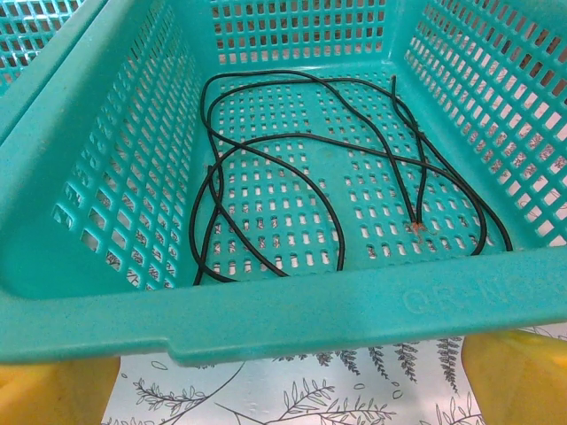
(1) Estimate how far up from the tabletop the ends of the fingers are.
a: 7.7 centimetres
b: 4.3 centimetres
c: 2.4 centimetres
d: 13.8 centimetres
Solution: a
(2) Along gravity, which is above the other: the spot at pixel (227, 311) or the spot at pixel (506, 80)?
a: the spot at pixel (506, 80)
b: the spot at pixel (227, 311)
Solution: b
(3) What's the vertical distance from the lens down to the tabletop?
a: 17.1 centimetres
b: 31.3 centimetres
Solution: a
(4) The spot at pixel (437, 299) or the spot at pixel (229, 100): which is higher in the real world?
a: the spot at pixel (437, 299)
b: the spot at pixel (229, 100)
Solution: a
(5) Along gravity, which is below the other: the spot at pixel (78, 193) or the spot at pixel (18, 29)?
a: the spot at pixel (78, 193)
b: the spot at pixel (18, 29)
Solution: b
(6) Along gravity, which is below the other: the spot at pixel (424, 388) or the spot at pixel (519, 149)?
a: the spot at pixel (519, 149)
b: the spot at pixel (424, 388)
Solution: b
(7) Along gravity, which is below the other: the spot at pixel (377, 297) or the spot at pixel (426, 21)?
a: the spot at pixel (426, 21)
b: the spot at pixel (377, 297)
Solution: a
